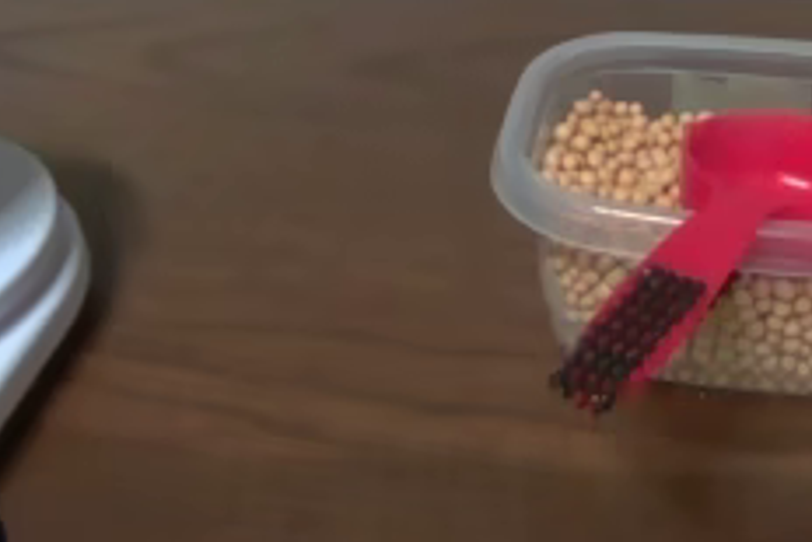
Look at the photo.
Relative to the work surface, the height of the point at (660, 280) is 81 mm.
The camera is 243 mm above the work surface.
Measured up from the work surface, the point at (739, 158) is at 66 mm.
